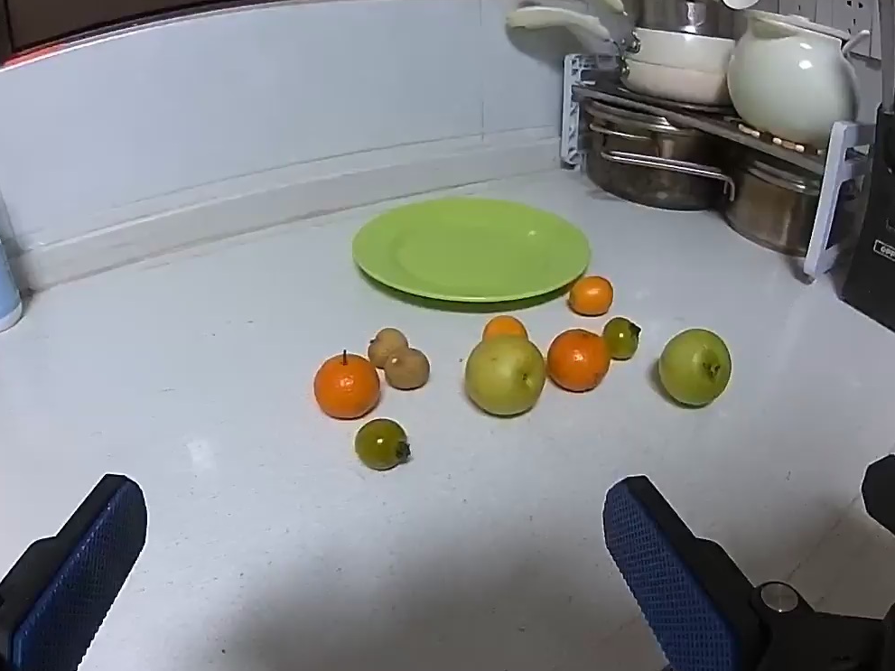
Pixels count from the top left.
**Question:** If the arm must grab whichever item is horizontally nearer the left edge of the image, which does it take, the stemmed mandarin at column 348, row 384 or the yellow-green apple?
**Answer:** the stemmed mandarin

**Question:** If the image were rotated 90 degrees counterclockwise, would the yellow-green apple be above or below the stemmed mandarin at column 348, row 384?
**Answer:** above

